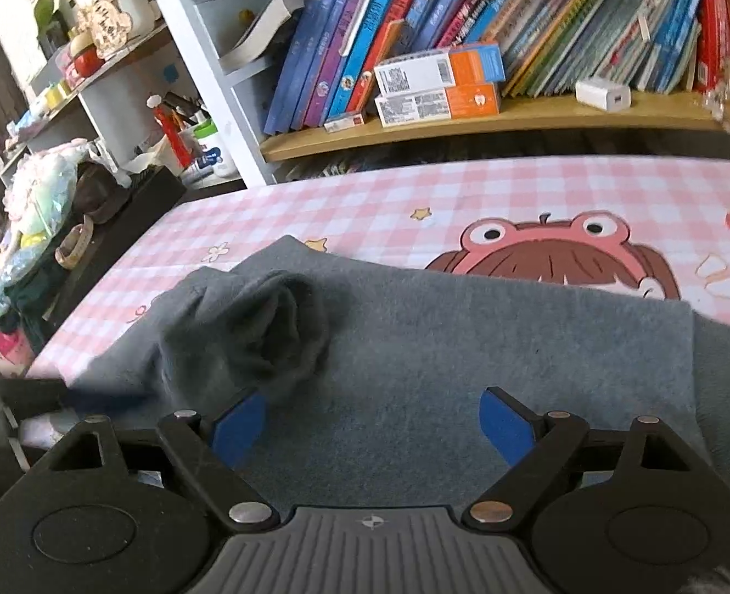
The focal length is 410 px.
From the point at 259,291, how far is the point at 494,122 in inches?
12.98

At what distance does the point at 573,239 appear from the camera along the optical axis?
28.7 centimetres

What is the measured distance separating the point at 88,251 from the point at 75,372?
269 millimetres

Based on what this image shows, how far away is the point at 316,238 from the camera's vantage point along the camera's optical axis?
40.7cm

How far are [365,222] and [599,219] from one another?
0.22 meters

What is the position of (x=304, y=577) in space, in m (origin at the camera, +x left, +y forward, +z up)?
(0.008, 0.043, -0.036)

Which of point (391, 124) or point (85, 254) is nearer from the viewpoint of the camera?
point (391, 124)

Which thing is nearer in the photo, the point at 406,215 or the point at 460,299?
the point at 460,299

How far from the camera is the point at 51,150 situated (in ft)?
1.96

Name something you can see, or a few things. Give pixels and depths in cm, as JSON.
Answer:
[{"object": "pink checked tablecloth", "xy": [384, 193], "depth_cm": 43.0}, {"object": "raised sleeve", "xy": [273, 326], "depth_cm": 24.6}, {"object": "grey sweater", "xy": [493, 337], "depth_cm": 22.0}, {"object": "white shelf post", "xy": [202, 56], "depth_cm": 43.8}]

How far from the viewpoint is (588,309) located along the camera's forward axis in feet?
0.63

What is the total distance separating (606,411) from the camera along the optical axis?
0.519ft

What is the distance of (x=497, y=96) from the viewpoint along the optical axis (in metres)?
0.41

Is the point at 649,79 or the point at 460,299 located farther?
the point at 649,79

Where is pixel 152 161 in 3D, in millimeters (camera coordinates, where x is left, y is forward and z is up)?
(411, 684, 261)

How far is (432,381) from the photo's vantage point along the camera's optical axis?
21.4 centimetres

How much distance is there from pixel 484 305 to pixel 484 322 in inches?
0.46

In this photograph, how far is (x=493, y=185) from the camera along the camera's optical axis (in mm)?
378
